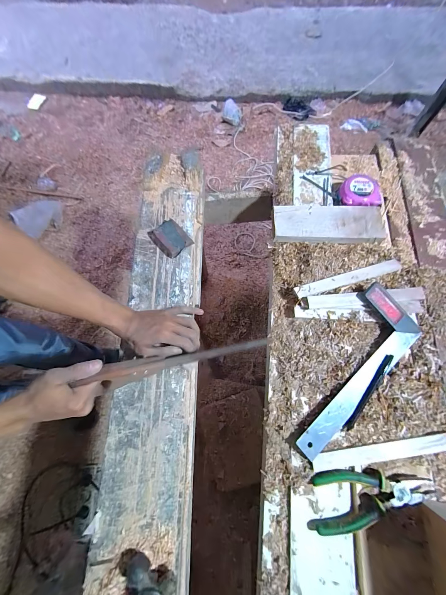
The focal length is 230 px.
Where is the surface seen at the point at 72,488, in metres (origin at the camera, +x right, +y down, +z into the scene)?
(-0.532, 0.674, 0.808)

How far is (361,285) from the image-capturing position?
0.45 metres

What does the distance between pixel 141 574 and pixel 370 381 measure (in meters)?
0.43

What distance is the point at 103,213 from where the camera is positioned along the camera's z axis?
123.3 centimetres

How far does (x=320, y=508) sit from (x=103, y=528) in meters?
0.32

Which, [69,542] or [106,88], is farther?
[106,88]

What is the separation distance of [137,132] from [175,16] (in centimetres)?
102.9

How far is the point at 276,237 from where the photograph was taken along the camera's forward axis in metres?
0.47

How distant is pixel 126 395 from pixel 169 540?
0.21 m

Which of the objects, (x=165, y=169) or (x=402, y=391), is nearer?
(x=402, y=391)

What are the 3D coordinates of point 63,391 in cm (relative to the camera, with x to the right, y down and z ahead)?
(-20.8, 12.3, 30.0)

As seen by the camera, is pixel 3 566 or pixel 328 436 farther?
pixel 3 566

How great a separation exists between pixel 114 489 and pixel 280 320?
1.273ft

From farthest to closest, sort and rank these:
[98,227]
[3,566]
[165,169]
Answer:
[98,227], [3,566], [165,169]

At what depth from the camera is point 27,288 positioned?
26.0 cm

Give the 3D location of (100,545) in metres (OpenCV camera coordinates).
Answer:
(-0.177, 0.357, 0.329)

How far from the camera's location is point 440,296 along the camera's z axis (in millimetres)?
435

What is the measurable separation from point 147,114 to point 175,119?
194 millimetres

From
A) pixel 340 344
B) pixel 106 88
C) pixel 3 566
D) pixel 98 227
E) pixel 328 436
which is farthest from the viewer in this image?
pixel 106 88

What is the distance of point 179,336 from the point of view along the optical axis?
0.38m

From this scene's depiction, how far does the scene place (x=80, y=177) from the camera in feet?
4.50

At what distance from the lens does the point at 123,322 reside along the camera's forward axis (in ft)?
1.22

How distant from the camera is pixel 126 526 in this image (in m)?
0.34
